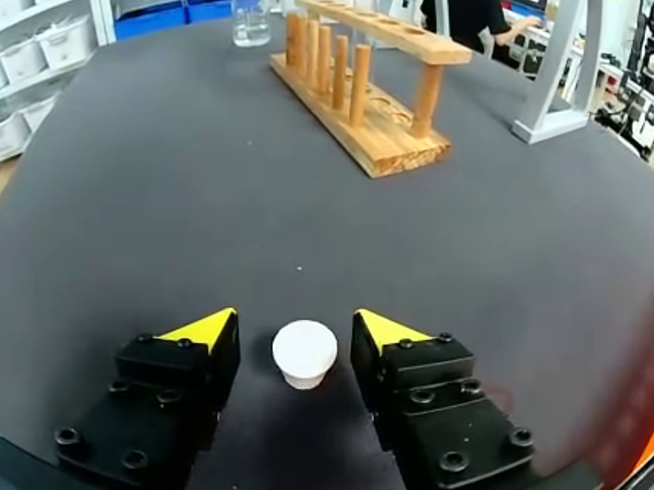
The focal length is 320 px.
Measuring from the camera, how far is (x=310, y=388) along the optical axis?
0.119 m

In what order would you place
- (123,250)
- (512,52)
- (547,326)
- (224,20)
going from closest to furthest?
(547,326), (123,250), (224,20), (512,52)

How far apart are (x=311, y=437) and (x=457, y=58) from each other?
0.675ft

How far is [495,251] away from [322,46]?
0.203 metres

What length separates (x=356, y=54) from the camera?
7.11 inches

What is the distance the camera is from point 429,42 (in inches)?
6.38

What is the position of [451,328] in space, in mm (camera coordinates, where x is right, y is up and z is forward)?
(57, -40, 138)

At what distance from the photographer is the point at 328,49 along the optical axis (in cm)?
23.1

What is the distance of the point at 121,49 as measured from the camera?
45.5 cm

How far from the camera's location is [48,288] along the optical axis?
0.132m

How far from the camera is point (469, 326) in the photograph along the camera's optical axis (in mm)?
138

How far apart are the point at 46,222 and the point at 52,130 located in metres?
0.172

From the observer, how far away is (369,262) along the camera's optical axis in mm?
162

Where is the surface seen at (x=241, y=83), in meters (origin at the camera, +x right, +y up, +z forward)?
(-0.091, 0.173, 0.308)

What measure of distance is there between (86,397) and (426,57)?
0.246m

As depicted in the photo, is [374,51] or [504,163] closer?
[504,163]

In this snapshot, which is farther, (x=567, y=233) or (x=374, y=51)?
(x=374, y=51)
